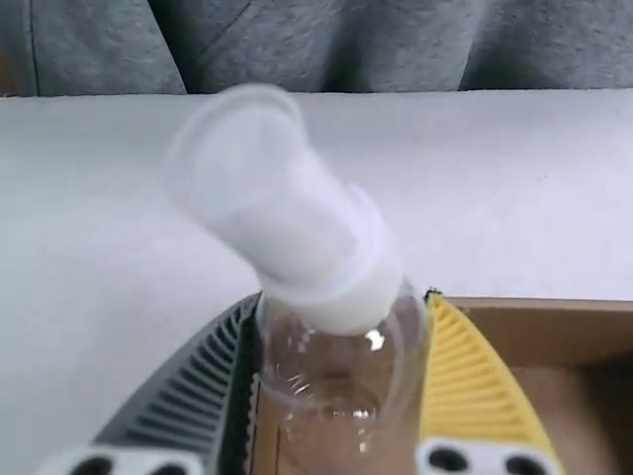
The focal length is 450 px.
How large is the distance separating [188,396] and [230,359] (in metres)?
0.015

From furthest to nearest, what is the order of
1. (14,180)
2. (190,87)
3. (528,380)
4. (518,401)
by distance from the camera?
(190,87) > (14,180) > (528,380) > (518,401)

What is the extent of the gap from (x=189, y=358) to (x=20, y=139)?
219 millimetres

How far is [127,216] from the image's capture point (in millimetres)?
222

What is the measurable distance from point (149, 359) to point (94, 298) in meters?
0.040

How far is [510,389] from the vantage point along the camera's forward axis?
0.288ft

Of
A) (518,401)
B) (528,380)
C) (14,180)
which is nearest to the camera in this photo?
(518,401)

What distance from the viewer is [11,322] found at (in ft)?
0.612

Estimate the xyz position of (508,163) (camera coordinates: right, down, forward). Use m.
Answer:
(0.111, -0.044, 0.259)

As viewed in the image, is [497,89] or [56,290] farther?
[497,89]

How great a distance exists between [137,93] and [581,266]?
271 mm

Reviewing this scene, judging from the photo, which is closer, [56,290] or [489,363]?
[489,363]

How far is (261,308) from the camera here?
11.5 centimetres

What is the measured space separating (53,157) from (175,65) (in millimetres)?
95

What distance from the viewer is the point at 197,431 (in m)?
0.081

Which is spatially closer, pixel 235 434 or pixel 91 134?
pixel 235 434

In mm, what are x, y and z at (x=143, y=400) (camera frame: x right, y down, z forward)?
(-33, 31, 86)

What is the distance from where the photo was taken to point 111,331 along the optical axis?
187 millimetres

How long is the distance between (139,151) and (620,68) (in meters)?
0.302

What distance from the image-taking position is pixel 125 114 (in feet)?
0.873

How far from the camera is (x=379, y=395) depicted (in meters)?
0.104

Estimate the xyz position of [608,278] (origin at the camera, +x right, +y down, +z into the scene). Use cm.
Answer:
(14.0, 1.9, 21.6)

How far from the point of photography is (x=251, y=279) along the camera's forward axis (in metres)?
0.205
